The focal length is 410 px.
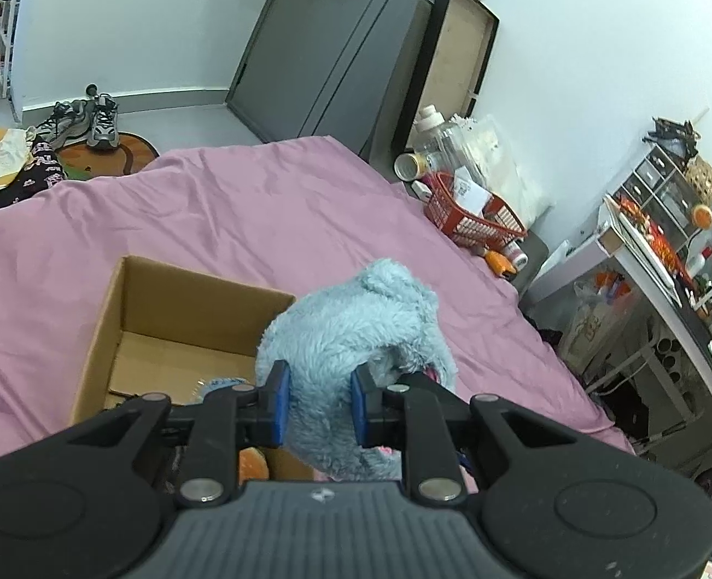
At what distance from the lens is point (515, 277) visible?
757 millimetres

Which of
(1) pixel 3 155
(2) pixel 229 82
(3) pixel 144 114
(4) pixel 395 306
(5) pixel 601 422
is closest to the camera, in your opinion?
(4) pixel 395 306

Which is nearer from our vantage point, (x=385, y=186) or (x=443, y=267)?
(x=443, y=267)

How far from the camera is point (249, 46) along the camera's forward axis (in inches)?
54.73

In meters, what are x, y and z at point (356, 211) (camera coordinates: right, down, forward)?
(0.002, -0.117, 0.609)

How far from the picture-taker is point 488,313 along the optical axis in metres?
0.61

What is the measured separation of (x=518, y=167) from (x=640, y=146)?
0.35m

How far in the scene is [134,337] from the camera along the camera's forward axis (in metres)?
0.33

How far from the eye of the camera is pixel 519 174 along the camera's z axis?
3.275 ft

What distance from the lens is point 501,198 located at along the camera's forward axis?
821mm

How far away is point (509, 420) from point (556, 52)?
3.611ft

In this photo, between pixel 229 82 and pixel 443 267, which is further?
pixel 229 82

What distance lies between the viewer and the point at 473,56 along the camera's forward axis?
915 millimetres

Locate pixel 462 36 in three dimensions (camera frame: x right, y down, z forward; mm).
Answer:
(271, -600, 822)

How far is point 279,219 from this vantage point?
0.52 m

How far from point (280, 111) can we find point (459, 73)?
756 mm

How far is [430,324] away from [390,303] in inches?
0.70

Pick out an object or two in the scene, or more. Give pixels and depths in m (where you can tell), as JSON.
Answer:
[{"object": "cluttered shelf", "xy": [681, 259]}, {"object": "open cardboard box", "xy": [173, 302], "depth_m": 0.314}, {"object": "fluffy light-blue plush toy", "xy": [353, 324], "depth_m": 0.142}, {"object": "red basket", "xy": [474, 222], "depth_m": 0.698}]
